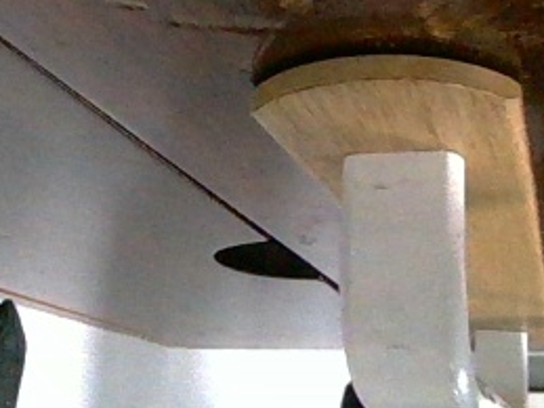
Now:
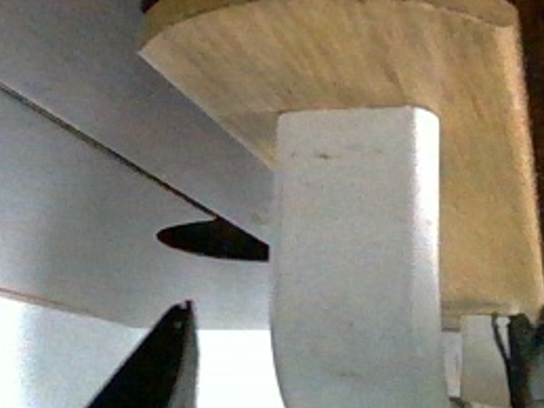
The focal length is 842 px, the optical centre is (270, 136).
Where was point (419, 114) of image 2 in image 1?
[450, 156]
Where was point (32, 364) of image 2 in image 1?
[82, 380]
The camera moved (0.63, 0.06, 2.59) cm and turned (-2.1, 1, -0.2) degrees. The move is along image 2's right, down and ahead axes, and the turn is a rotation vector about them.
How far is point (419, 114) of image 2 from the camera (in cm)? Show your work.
Match in image 1: (450, 156)
Lens distortion: small
Corrected for the turn = (450, 156) rotated by (2.1, -1, 0.2) degrees = (435, 126)
Disparity in x = 435 - 419 = 16 px
Pixels from centre = 435 - 270 = 165 px
Depth = (focal length * move right - pixels from centre * move ahead) / disparity = (842 * 0.63 - 165 * 2.59) / 16 = (530.46 - 427.35) / 16 = 103.11 / 16 = 6.4 cm
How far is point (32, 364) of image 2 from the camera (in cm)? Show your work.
Match in image 1: (82, 380)
Lens distortion: small
Corrected for the turn = (82, 380) rotated by (2.1, -1, 0.2) degrees = (68, 347)
Disparity in x = 68 - 32 = 36 px
Pixels from centre = 68 - 270 = -202 px
Depth = (focal length * move right - pixels from centre * move ahead) / disparity = (842 * 0.63 - (-202) * 2.59) / 36 = (530.46 - (-523.18)) / 36 = 1053.64 / 36 = 29.3 cm
